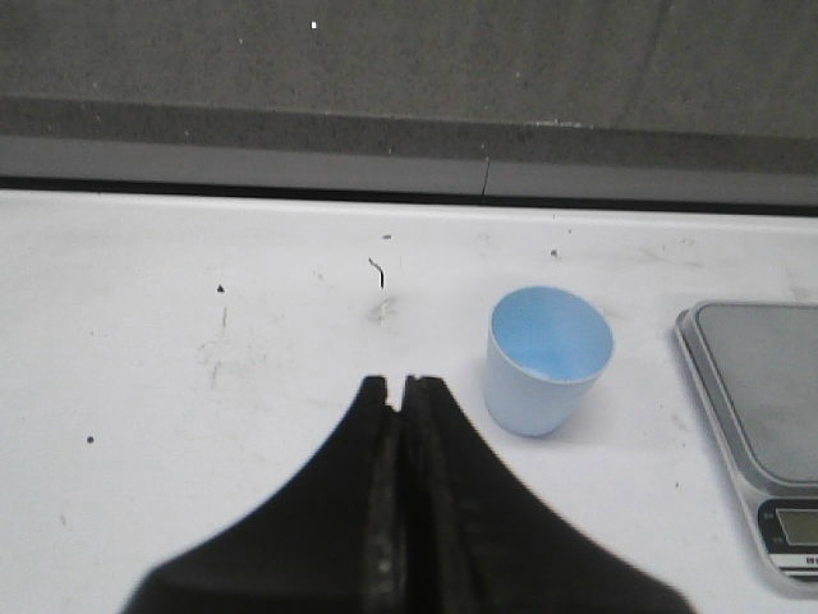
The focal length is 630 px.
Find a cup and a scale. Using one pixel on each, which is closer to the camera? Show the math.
Cup: pixel (546, 358), depth ~ 44.9 cm
Scale: pixel (756, 422), depth ~ 39.9 cm
Comparison: 39.9 < 44.9
Closer: scale
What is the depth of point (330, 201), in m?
0.583
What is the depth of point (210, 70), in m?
0.536
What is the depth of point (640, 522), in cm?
38.9
